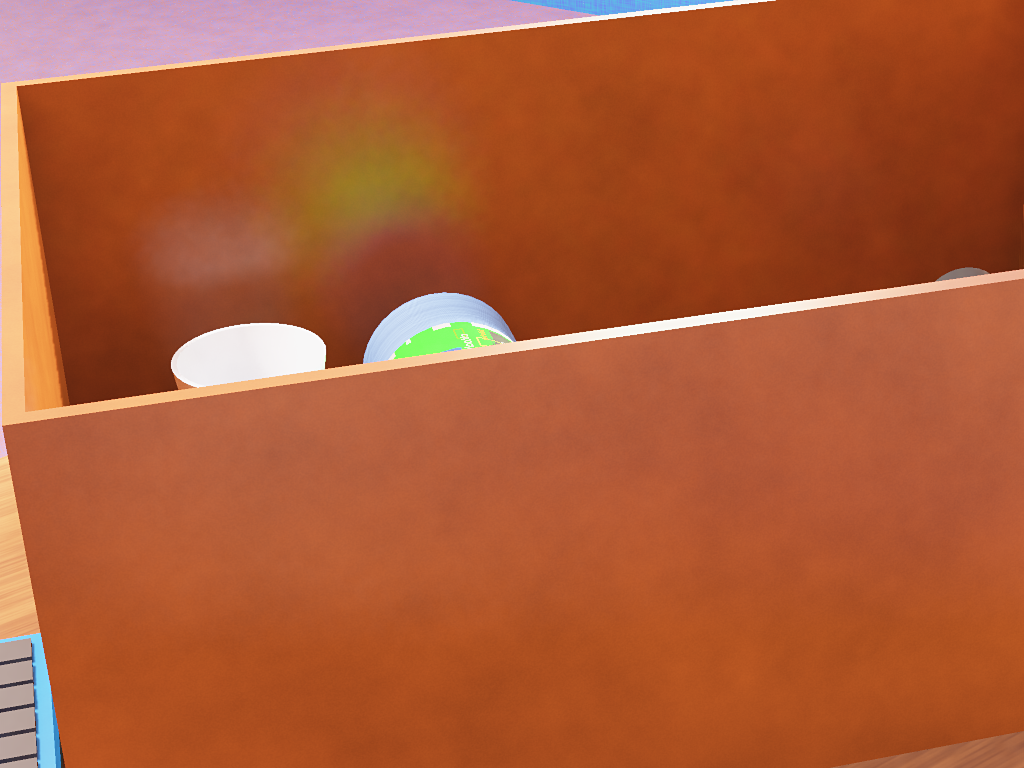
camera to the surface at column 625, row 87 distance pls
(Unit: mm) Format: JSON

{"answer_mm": 1110}

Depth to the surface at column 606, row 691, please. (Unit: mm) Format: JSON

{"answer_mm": 799}

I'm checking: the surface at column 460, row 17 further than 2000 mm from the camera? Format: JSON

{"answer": true}

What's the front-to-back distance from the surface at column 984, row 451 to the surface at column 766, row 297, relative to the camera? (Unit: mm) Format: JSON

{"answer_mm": 401}

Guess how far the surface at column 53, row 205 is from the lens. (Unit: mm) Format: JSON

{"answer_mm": 1063}

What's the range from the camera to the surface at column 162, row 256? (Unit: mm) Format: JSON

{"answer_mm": 1090}

